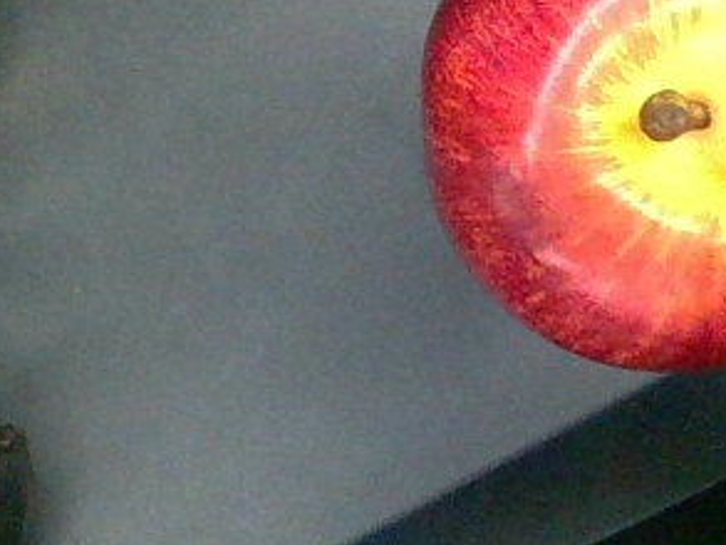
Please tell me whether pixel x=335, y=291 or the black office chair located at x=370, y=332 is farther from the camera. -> Not in view
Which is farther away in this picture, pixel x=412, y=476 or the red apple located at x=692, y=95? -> Pixel x=412, y=476
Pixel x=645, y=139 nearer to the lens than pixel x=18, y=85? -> Yes
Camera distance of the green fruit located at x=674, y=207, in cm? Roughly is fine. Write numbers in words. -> Not in frame
